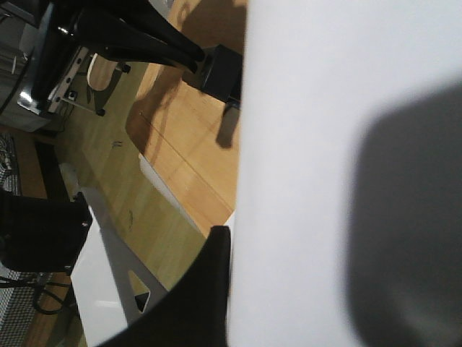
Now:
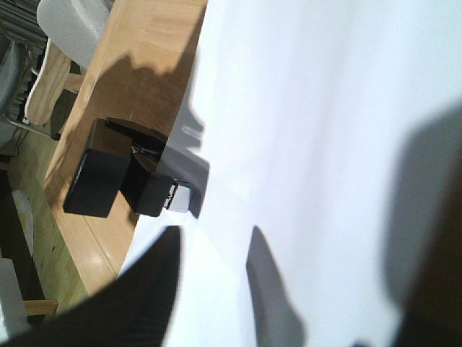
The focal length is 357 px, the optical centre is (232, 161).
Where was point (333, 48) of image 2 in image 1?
out of view
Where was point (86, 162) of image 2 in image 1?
[216, 57]
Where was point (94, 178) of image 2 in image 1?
[219, 72]
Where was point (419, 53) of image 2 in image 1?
out of view
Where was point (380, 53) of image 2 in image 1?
out of view
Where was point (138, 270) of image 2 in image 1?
on the gripper
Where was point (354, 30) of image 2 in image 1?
out of view
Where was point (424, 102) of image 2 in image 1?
out of view
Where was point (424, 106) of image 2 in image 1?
out of view
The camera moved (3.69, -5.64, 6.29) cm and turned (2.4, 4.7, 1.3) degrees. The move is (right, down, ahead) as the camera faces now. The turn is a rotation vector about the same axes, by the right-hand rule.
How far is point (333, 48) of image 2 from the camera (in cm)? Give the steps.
Match in image 1: out of view, so can't triangulate
Depth ≈ 14.9 cm
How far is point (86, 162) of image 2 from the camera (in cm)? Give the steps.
Match in image 1: (216, 57)
Lens distortion: small
Without the rotation = (216, 57) rotated by (-2.4, -4.7, -1.3) degrees = (185, 73)
Shift in x = 185 - 86 = 99 px
Pixels from centre = 185 - 232 = -47 px
Depth = (focal length · move right - pixels from centre · move ahead) / shift = (357 · 3.69 - (-47) · 6.29) / 99 = (1317.33 - (-295.63)) / 99 = 1612.96 / 99 = 16.3 cm
